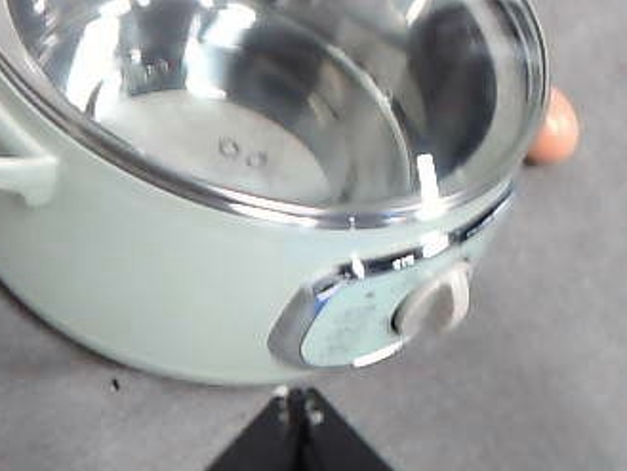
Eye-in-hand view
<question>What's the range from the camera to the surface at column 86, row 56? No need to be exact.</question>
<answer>I'd say 16 in.</answer>
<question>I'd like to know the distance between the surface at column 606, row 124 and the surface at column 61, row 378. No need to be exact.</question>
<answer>That's roughly 16 in.</answer>
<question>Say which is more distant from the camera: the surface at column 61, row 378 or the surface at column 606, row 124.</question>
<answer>The surface at column 606, row 124 is deeper.</answer>
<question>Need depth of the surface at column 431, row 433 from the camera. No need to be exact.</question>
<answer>Depth: 16 in.</answer>
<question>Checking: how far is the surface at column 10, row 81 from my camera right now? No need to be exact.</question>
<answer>11 in or so.</answer>
